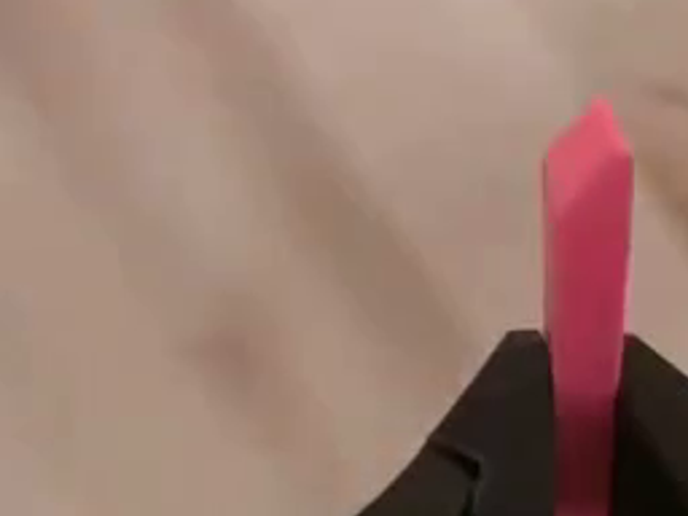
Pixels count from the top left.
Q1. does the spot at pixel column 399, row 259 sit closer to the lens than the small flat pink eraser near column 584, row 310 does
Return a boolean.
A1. false

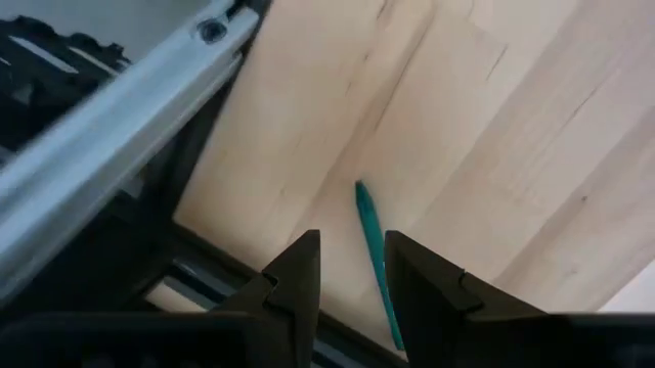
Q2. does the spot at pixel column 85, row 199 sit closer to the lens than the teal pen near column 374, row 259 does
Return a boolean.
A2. true

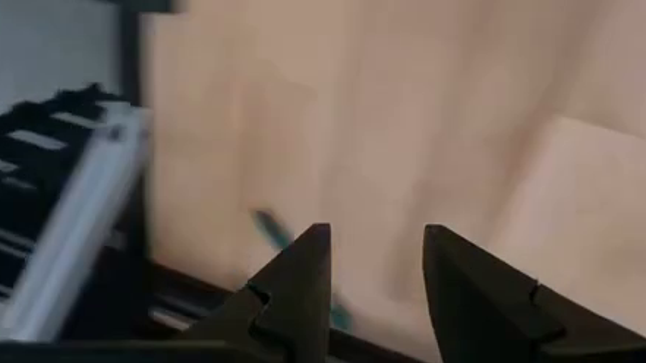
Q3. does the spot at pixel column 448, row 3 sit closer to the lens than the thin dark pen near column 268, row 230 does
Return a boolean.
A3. true

